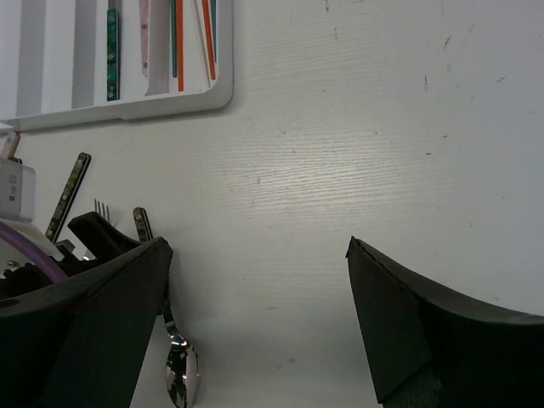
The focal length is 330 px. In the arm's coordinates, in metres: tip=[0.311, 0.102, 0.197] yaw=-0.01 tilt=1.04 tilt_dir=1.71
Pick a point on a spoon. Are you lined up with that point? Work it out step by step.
Spoon: at (182, 361)
Where the gripper would land if lowered vertically: (313, 250)
Offset right in the picture ≈ -0.131 m
Offset up in the picture ≈ -0.112 m
Picture right, in the arm's axes = (cos(yaw), sin(yaw)) = (cos(-0.01), sin(-0.01)) = (1.000, -0.010)
Picture up, in the arm's axes = (-sin(yaw), cos(yaw)) = (0.010, 1.000)
Move = offset right × picture right + offset up × picture up = -0.131 × (1.000, -0.010) + (-0.112) × (0.010, 1.000) = (-0.132, -0.111) m
Target = tip + move = (0.311, 0.102) + (-0.132, -0.111) = (0.179, -0.009) m
Length of the move = √((-0.132)² + (-0.111)²) = 0.172 m
Lined up (within 0.02 m)? 0.172 ≥ 0.02, so no
